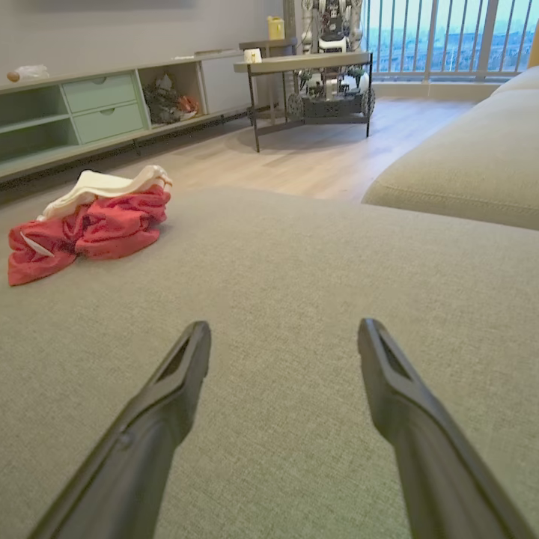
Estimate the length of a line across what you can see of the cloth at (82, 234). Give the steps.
Actual size: about 16.5 cm
Endpoints: (10, 255), (165, 212)
Apparent size = sqrt((165 - 10)^2 + (255 - 212)^2) = 161 px
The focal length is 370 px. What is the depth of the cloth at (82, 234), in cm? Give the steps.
Distance = focal length * actual size / apparent size = 370 * 16.5 / 161 = 37.9 cm
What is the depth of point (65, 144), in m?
2.03
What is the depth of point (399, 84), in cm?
357.6
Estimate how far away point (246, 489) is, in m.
0.18
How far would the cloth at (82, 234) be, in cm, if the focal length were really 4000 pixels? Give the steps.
Distance = focal length * actual size / apparent size = 4000 * 16.5 / 161 = 409.9 cm
